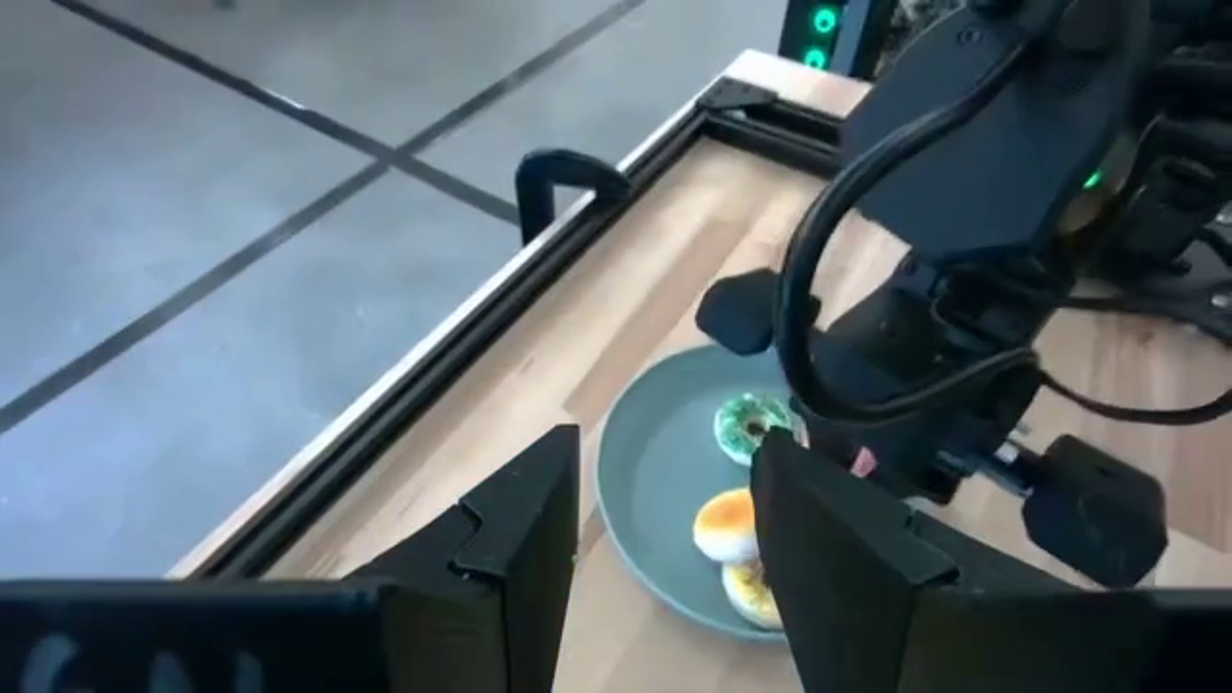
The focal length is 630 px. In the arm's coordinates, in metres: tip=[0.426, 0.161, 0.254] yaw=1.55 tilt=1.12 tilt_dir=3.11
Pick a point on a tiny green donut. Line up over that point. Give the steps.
Tiny green donut: pixel (747, 424)
Going straight down, the gripper lands: below the picture
Offset right in the picture ~ 0.070 m
Offset up in the picture ~ 0.175 m
Picture right, in the arm's axes = (cos(yaw), sin(yaw)) = (cos(1.55), sin(1.55)) = (0.021, 1.000)
Picture up, in the arm's axes = (-sin(yaw), cos(yaw)) = (-1.000, 0.021)
Move = offset right * picture right + offset up * picture up = 0.070 * (0.021, 1.000) + 0.175 * (-1.000, 0.021) = (-0.174, 0.074) m
Target = tip + move = (0.426, 0.161) + (-0.174, 0.074) = (0.252, 0.235) m
Length of the move = sqrt((-0.174)**2 + 0.074**2) = 0.189 m
Lined up before the move (within 0.02 m)? 0.189 >= 0.02, so no
